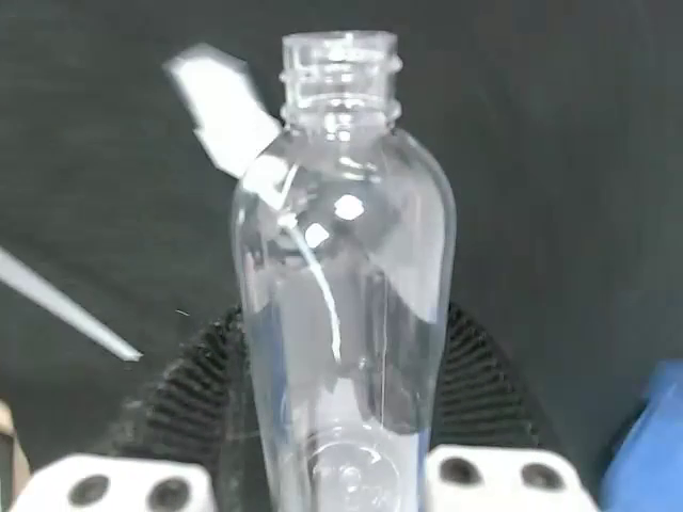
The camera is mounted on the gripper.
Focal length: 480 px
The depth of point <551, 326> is 25.6 cm.
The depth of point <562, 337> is 26.1 cm.
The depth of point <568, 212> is 23.4 cm.
